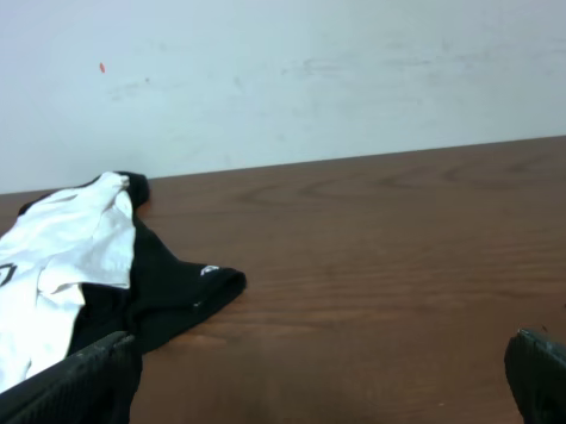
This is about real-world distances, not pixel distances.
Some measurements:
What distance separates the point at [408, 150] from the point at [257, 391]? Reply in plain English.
Straight-line distance, the point at [408, 150] to the point at [257, 391]: 0.474 m.
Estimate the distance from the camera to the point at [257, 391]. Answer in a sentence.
The camera is separated from the point at [257, 391] by 0.276 m.
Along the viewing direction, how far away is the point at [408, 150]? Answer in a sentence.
From the lens, the point at [408, 150] is about 0.624 m away.
